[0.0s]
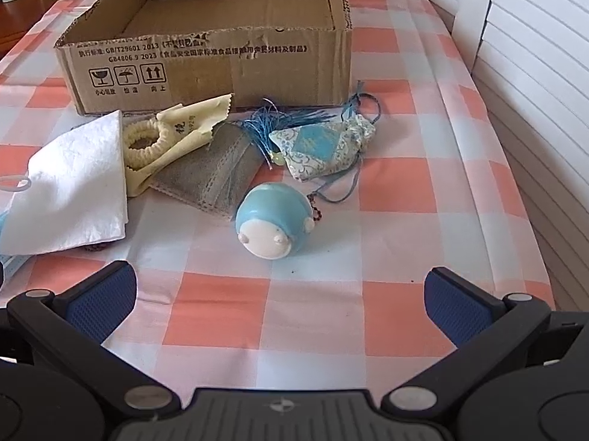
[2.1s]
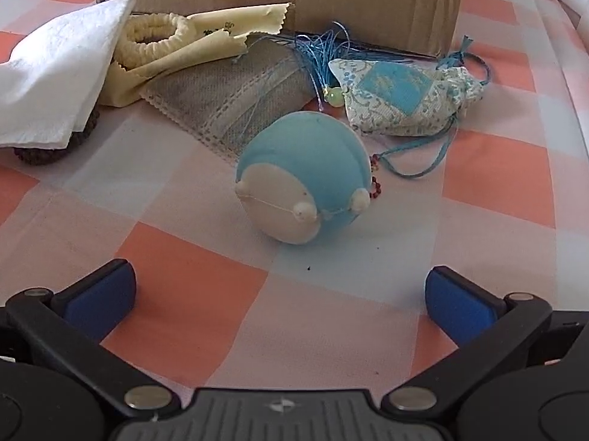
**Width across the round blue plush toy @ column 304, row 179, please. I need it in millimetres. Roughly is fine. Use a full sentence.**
The round blue plush toy @ column 304, row 179 is approximately 46 millimeters in width.

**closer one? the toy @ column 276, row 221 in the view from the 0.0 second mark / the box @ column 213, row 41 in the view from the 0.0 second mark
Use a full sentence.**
When the toy @ column 276, row 221 in the view from the 0.0 second mark and the box @ column 213, row 41 in the view from the 0.0 second mark are compared by distance to the camera, the closer is the toy.

